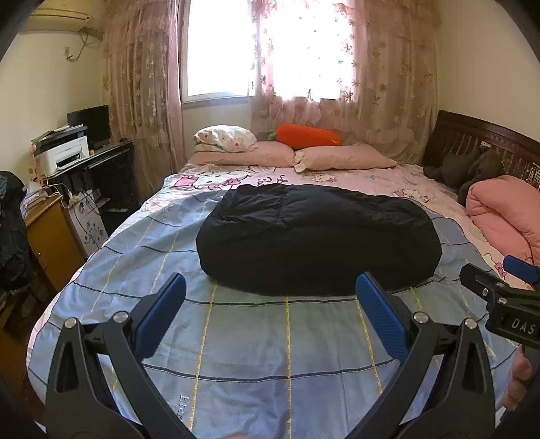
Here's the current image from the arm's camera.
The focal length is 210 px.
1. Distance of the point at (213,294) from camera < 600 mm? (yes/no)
yes
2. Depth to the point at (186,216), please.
Depth: 670 mm.
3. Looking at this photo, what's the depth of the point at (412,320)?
I'd estimate 61 mm.
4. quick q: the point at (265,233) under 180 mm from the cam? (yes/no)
no
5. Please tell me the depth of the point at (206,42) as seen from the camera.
Estimated at 1165 mm.
